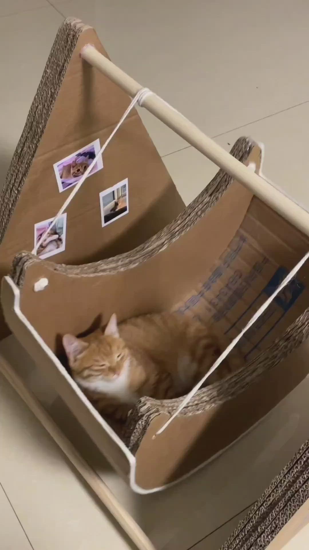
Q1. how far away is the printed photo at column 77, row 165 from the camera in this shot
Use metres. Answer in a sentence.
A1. In camera coordinates, the printed photo at column 77, row 165 has a depth of 1.31m.

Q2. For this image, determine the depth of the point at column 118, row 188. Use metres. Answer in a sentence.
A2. From the lens, the point at column 118, row 188 is about 1.40m away.

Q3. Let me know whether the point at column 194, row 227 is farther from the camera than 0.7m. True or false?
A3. true

